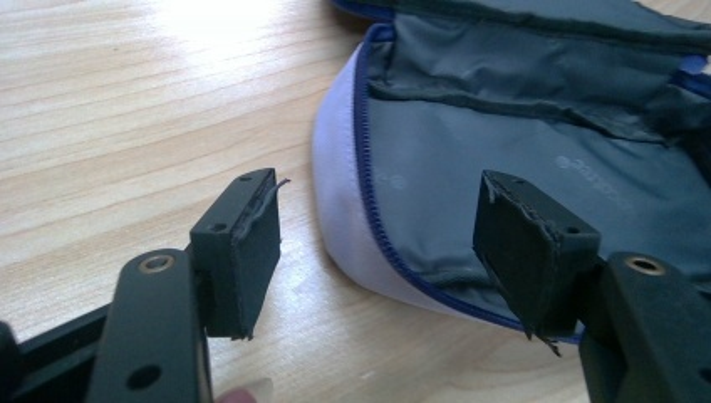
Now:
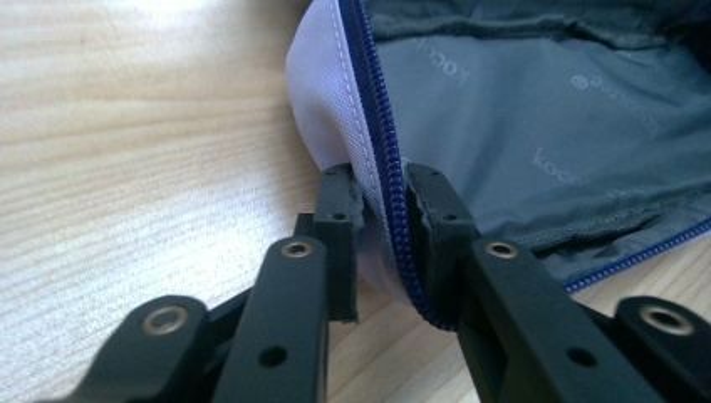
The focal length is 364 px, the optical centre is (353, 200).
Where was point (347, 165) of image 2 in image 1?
moved
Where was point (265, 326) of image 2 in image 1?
on the gripper
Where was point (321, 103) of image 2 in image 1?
moved
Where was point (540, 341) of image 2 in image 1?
on the gripper
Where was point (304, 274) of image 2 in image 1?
on the gripper
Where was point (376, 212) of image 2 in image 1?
moved
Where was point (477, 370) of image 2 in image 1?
on the gripper
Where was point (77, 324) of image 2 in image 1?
out of view
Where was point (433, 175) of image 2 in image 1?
on the gripper
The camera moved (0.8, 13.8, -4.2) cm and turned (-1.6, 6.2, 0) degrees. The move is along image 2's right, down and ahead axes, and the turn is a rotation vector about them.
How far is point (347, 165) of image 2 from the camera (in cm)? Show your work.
Same point in image 1: it moved, so can't triangulate
Depth by eye ≈ 10.5 cm
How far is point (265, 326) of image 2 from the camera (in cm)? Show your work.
Same point in image 1: it moves with the camera, so can't triangulate
Depth by eye ≈ 5.5 cm
